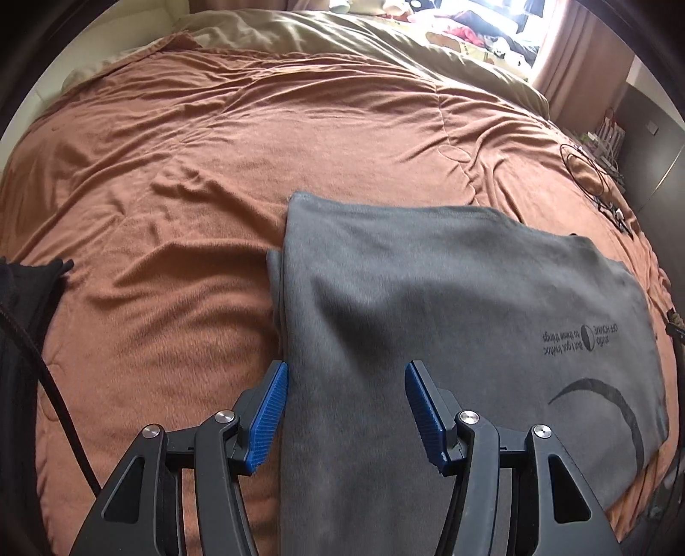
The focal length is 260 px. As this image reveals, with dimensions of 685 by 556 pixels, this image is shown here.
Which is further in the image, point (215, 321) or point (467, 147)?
point (467, 147)

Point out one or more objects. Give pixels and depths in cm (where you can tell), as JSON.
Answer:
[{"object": "black curved stroke", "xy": [629, 412]}, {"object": "grey T-shirt", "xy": [449, 308], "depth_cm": 16.6}, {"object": "rust-orange blanket", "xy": [171, 193], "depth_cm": 22.2}]

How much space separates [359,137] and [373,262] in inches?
9.66

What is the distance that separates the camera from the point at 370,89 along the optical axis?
38.3cm

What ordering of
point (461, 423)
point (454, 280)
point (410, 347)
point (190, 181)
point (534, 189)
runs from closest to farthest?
point (461, 423), point (410, 347), point (454, 280), point (190, 181), point (534, 189)

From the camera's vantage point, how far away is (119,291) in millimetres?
157

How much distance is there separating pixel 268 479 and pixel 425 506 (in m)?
0.090

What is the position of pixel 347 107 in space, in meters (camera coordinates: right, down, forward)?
(0.006, -0.325, 0.370)

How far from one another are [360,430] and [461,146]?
0.428 m

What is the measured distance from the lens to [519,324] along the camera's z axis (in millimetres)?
171

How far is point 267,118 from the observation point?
33.0 centimetres

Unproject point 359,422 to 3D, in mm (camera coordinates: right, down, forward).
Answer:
(8, 67, 129)

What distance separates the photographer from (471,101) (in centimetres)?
42.2

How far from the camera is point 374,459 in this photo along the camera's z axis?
0.121 m

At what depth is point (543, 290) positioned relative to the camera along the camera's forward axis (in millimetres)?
194

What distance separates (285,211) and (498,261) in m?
0.191

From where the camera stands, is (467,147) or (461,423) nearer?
(461,423)

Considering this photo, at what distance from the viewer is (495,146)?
1.234 ft
